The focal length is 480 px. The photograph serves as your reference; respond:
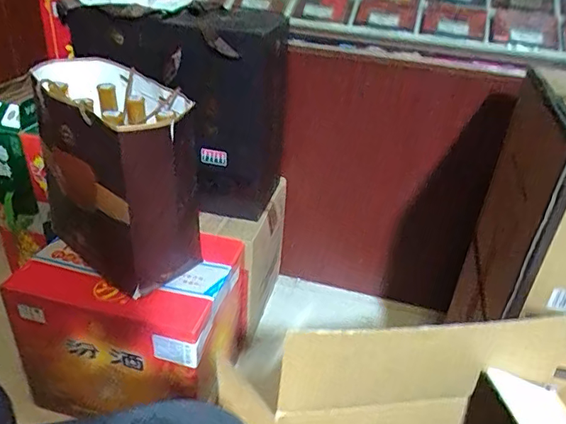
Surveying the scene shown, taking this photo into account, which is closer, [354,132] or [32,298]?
[32,298]

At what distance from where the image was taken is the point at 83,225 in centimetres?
74.0

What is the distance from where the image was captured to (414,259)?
1293mm

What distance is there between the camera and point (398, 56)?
88.5 centimetres

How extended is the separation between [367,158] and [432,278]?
0.385 m

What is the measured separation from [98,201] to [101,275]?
0.134 metres

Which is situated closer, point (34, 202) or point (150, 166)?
point (150, 166)

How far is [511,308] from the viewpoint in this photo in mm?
619

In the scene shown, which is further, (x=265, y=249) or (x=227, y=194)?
(x=265, y=249)

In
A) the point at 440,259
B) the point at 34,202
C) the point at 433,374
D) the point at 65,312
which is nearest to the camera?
the point at 433,374

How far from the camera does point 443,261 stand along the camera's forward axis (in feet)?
4.115

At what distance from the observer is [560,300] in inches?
22.87

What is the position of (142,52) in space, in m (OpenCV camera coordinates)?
(-0.231, -0.263, 0.788)

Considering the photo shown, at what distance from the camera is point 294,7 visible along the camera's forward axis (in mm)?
928

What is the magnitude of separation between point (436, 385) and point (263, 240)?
0.479 metres

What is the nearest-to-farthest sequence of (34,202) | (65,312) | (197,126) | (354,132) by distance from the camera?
(65,312) < (197,126) < (34,202) < (354,132)

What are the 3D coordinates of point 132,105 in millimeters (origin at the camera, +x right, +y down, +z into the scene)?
(-224, -160, 717)

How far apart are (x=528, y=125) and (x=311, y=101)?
48.4cm

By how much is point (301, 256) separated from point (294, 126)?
0.420 m

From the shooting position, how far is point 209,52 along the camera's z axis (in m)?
0.787

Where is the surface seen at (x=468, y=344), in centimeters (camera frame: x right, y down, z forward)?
(21.9, 15.6, 56.7)

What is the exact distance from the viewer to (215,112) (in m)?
0.846

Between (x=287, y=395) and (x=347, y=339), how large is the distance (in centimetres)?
12.0
